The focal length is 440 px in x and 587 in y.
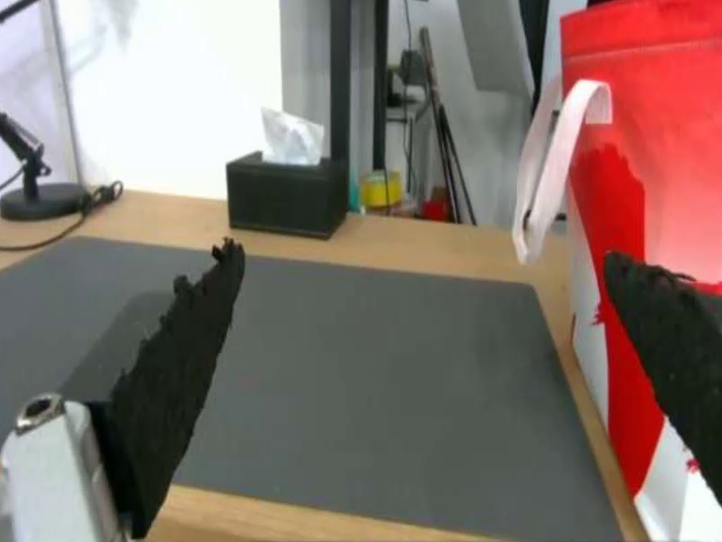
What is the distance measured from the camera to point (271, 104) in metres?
0.941

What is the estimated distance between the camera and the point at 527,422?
0.421 metres

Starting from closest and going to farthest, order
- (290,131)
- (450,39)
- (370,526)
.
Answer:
1. (370,526)
2. (290,131)
3. (450,39)

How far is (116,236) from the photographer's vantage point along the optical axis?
31.90 inches

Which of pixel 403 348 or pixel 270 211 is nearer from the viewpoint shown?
pixel 403 348

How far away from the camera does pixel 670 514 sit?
28.4 centimetres

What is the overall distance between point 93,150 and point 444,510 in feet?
3.533

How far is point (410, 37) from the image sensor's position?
2849mm

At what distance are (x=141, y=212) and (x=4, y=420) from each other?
1.804 feet

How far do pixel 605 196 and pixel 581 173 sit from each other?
0.033 metres

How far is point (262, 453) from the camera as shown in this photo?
15.54 inches

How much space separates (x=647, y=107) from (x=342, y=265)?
0.496 metres

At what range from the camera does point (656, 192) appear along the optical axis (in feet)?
0.892

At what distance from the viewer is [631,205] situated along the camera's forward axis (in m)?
0.289

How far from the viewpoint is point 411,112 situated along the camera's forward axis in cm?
203.4

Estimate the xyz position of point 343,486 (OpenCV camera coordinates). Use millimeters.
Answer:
(-14, 134, 366)

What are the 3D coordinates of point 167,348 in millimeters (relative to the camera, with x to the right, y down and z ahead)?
(-37, 11, 86)

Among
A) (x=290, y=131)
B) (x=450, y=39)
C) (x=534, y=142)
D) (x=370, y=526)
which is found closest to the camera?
(x=370, y=526)

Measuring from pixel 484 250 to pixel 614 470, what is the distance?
1.415 ft

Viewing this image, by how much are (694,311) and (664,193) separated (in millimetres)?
223

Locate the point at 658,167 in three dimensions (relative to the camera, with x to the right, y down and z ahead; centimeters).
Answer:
(19.4, -5.1, 26.9)

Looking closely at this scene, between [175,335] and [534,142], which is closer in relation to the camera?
[175,335]

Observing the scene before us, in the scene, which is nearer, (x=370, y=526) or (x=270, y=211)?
(x=370, y=526)
